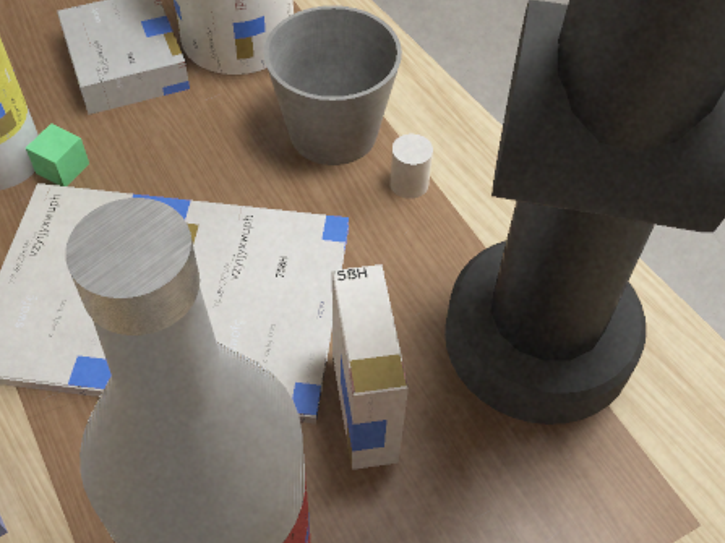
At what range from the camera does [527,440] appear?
519 millimetres

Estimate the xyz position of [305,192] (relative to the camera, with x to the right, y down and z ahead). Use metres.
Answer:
(-0.038, -0.054, 0.619)

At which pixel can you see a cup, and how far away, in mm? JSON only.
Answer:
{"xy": [333, 68], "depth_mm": 645}

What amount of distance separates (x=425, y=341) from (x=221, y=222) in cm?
15.3

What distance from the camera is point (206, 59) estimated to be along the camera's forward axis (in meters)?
0.67

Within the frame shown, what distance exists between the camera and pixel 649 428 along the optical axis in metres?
0.53

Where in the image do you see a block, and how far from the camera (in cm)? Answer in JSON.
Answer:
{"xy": [57, 156], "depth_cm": 59.8}

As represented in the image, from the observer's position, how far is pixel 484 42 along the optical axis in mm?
1655

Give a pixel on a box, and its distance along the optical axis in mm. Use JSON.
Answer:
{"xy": [124, 51], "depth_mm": 653}

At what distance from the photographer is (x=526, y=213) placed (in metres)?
0.44

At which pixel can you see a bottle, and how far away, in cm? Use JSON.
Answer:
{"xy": [190, 444], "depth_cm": 27.0}

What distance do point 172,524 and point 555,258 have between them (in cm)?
23.0

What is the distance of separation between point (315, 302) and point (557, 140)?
0.764ft

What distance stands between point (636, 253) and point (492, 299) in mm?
111

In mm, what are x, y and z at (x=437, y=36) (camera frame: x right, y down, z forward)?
(135, -427, 1662)

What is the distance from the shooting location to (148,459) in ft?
0.89

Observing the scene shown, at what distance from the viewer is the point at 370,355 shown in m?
0.44

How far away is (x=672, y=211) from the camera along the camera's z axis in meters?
0.38
